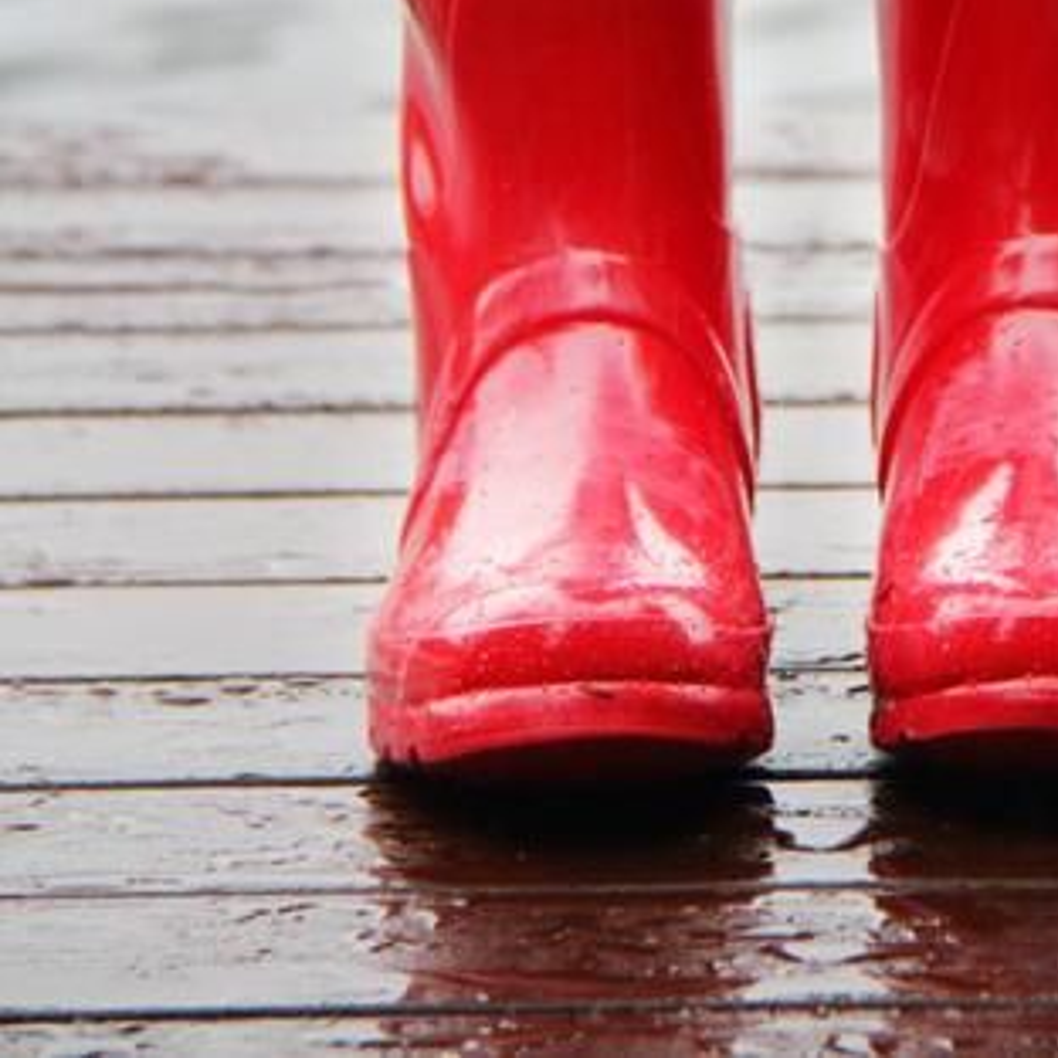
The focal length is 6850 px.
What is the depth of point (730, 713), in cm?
154.3
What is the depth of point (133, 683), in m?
1.664
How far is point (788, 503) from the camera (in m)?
1.821
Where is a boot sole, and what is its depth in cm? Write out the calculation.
Location: (574, 734)
Opposite edges: (371, 737), (771, 727)
Size in the image = sqrt((771 - 371)^2 + (737 - 727)^2) = 400 px
Actual size ≈ 9.0 cm
Distance from the camera = focal length * actual size / size in the image = 6850 * 9.0 / 400 = 154.1 cm
